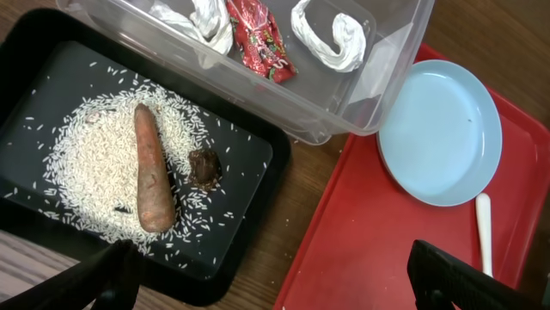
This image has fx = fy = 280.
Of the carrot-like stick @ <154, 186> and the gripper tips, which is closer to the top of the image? the carrot-like stick @ <154, 186>
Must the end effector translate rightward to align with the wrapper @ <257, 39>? no
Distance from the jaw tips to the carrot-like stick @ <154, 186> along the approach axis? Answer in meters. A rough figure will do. 0.15m
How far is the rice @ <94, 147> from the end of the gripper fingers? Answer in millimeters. 259mm
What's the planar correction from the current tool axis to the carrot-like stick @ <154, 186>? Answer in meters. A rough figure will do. 0.11m left and 0.07m down
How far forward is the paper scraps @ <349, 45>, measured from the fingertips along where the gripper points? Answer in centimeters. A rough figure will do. 27cm
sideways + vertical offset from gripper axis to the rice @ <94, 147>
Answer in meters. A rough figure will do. 0.18m left and 0.04m down
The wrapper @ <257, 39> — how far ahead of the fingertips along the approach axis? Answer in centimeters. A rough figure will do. 26cm
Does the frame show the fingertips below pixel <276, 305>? no
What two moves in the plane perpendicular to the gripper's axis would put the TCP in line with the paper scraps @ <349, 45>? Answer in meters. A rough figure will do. 0.08m right and 0.05m up
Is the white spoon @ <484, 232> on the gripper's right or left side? right
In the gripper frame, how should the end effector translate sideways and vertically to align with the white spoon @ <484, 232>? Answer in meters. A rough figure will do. 0.28m right and 0.18m down
